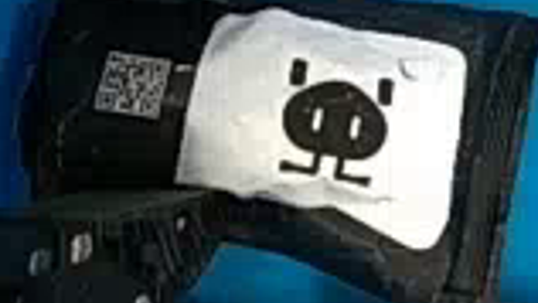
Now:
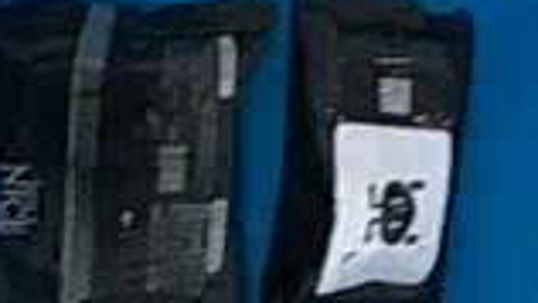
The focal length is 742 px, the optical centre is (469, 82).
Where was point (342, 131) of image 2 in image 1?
out of view
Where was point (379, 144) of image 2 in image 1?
out of view
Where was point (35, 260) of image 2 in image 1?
out of view
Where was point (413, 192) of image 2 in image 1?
out of view
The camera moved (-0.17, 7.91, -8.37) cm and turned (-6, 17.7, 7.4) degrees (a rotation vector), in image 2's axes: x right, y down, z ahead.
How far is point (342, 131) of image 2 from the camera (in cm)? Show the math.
Same point in image 1: out of view, so can't triangulate
Depth ≈ 27.4 cm
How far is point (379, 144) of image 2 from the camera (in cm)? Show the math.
Same point in image 1: out of view, so can't triangulate
Depth ≈ 28.3 cm
